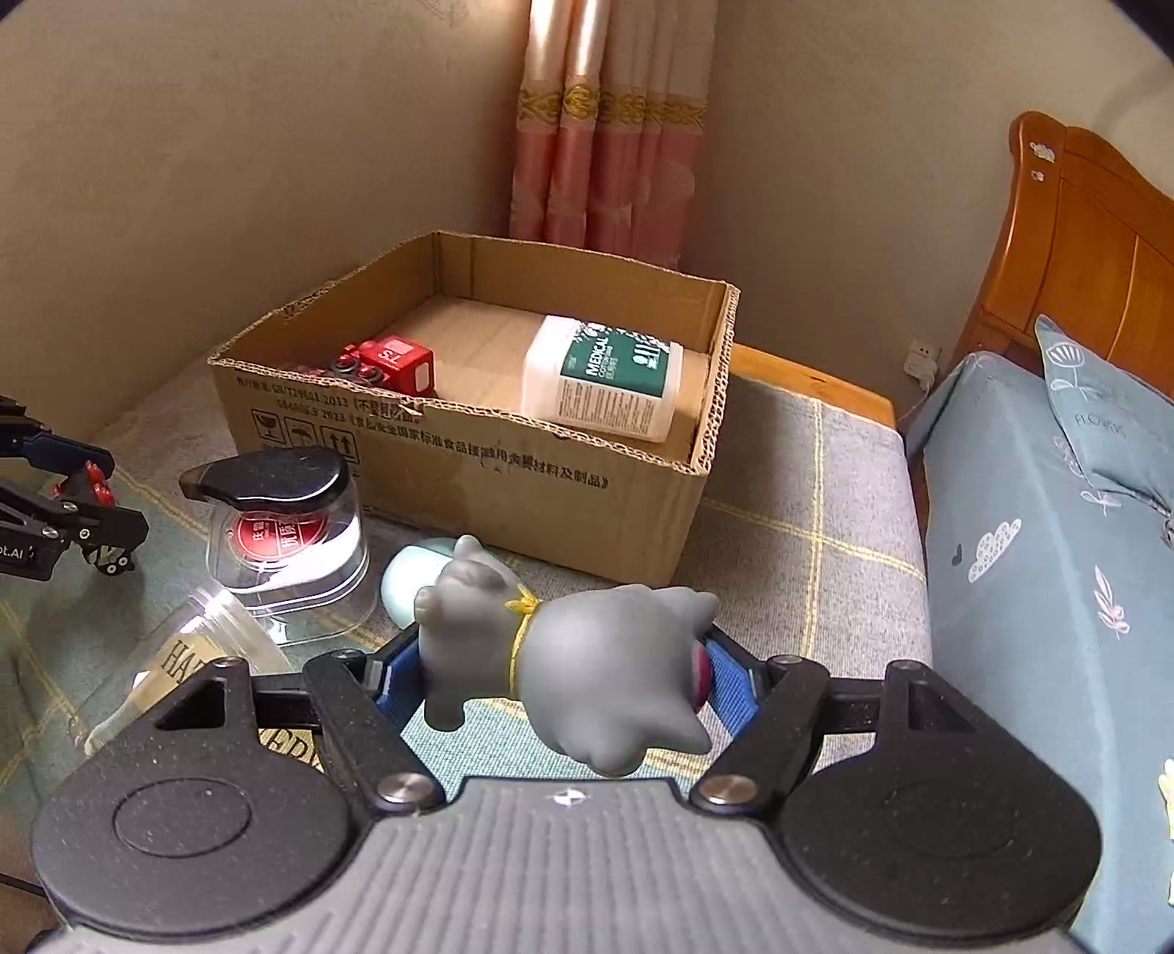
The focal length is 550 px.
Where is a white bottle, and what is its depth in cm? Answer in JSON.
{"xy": [588, 376], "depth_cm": 28.1}
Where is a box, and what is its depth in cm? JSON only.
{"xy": [454, 461], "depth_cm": 23.1}
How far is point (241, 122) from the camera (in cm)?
31.9
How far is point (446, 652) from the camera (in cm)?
11.0
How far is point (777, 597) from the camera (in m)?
0.261
